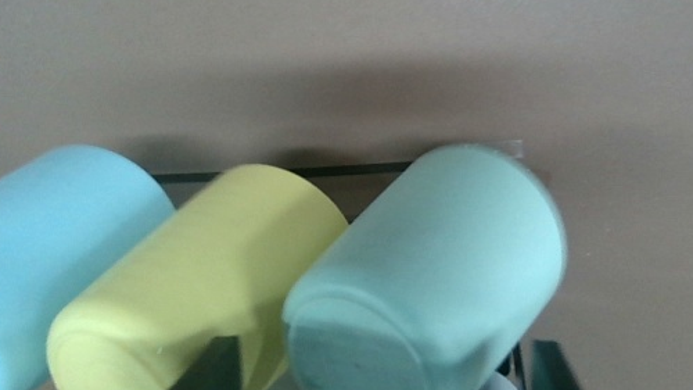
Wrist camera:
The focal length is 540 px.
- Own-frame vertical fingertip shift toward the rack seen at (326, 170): Up.
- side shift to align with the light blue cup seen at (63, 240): Left by 0.112 metres.
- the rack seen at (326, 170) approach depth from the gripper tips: 0.138 metres.
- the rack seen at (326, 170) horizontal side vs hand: Left.
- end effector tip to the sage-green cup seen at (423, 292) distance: 0.037 metres.
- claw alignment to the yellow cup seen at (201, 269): Left by 0.059 metres and up by 0.025 metres.
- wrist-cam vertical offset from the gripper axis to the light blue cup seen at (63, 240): Up by 0.030 metres.
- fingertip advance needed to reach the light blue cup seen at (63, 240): 0.022 metres.
